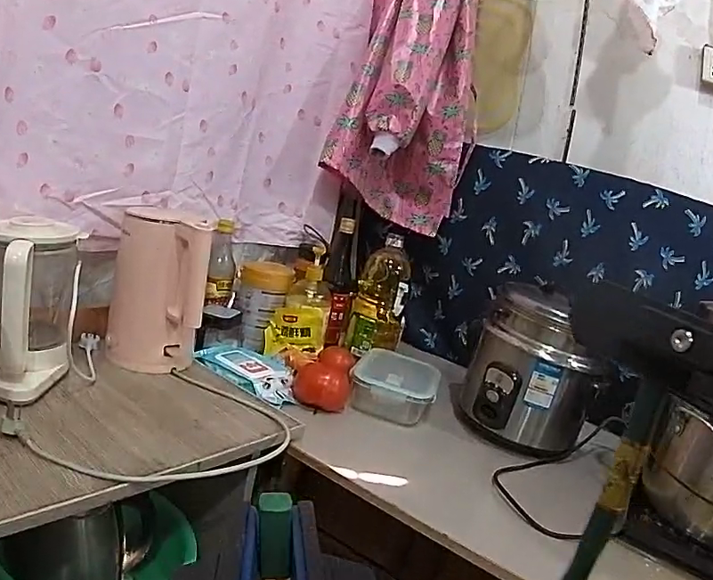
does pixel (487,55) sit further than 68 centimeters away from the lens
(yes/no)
yes
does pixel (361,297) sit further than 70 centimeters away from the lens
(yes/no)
yes
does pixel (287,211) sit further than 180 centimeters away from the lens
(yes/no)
no
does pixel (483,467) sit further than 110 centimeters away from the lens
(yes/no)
no
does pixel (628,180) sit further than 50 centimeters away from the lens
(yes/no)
yes
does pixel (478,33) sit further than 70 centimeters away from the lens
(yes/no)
yes
